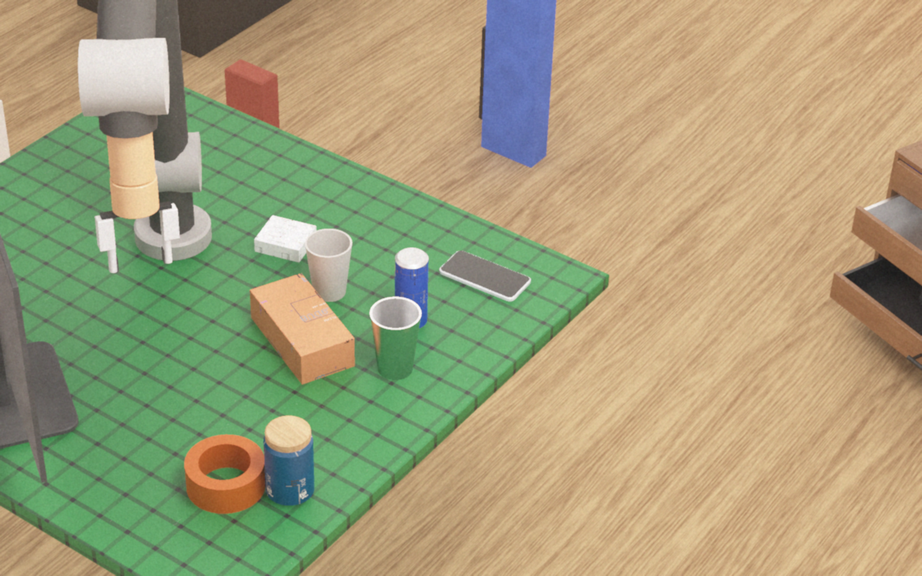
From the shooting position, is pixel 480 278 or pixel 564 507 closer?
pixel 480 278

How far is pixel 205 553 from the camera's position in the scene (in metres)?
2.726

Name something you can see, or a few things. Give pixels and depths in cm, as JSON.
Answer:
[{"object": "cup", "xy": [328, 262], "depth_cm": 311.0}, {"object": "can", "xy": [413, 279], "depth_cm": 305.1}]

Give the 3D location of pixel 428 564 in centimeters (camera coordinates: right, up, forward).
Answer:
(-6.6, -55.9, 389.5)

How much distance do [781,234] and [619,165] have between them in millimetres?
479

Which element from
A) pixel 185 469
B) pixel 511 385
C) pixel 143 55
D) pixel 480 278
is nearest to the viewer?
pixel 143 55

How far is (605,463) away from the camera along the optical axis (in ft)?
13.582

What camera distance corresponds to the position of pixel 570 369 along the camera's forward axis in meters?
4.376

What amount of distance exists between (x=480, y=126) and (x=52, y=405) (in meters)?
2.375

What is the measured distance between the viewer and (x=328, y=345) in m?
2.995

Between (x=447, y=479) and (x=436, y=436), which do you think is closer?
(x=436, y=436)

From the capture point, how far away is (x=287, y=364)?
9.984ft

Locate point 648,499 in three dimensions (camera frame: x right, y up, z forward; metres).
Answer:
(0.394, -0.444, 4.058)

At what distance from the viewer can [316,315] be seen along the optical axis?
3.052 metres

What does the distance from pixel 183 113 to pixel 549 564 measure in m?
1.315

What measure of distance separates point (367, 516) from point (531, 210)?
114.5cm

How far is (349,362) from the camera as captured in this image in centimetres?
303.8

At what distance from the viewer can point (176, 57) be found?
302.8 centimetres
